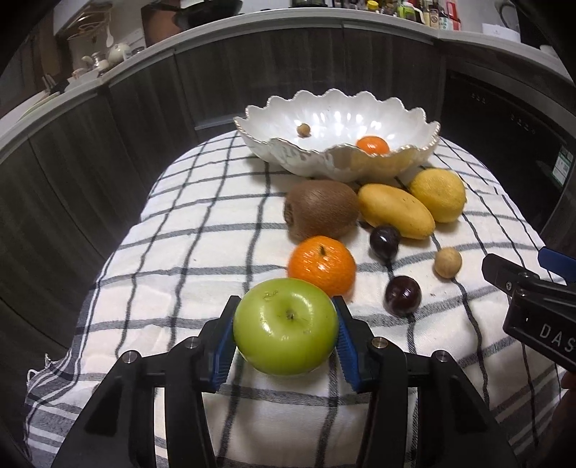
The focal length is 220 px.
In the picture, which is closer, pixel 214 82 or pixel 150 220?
pixel 150 220

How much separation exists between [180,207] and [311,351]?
0.791 ft

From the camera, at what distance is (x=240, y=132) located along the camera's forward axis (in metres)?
0.226

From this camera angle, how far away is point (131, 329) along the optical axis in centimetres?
14.5

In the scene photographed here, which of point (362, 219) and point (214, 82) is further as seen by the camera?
point (214, 82)

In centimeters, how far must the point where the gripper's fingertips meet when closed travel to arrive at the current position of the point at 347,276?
4.2

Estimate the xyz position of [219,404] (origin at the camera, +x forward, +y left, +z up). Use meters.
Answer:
(0.107, 0.041, -0.100)

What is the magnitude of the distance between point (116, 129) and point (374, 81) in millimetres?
1085

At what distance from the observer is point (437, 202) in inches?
6.64

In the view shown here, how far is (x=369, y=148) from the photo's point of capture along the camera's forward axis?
23.0 centimetres

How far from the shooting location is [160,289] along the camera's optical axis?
171 mm

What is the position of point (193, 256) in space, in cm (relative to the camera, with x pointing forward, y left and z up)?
(19.5, 8.6, -1.1)

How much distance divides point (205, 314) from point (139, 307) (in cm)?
7.0

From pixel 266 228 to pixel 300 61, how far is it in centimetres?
70.4

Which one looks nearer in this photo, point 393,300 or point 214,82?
point 393,300

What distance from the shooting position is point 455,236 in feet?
0.584

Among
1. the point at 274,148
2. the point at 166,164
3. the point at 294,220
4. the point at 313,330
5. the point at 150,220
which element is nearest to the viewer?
the point at 313,330

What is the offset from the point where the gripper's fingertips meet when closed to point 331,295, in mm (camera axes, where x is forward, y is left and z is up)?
(1, -29, 3)

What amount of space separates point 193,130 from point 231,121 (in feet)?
0.542

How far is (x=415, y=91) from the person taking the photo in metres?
0.584

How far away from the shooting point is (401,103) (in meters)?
0.286

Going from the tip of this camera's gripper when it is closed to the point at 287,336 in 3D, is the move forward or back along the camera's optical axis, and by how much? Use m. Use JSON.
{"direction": "back", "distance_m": 0.052}

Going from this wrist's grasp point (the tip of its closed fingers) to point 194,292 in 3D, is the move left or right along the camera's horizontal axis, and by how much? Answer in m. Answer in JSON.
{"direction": "left", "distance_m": 0.074}

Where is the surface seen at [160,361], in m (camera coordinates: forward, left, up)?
(0.066, 0.047, -0.044)

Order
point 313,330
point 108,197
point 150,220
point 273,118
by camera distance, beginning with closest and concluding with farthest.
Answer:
point 313,330 < point 150,220 < point 273,118 < point 108,197

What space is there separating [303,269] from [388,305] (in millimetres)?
63

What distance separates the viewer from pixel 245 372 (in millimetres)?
121
